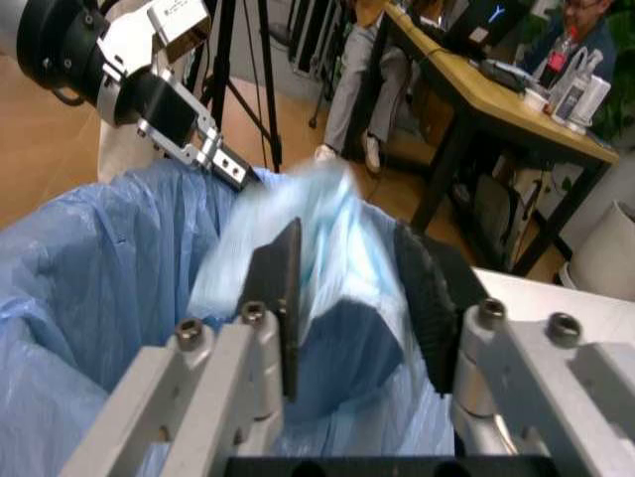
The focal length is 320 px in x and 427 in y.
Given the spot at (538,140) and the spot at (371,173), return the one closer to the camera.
spot at (538,140)
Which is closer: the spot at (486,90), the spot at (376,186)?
spot at (486,90)
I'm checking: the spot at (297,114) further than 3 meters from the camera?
no
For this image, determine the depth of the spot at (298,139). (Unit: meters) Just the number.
2.10
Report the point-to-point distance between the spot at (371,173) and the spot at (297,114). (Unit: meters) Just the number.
0.63
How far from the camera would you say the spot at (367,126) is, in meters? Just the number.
2.11
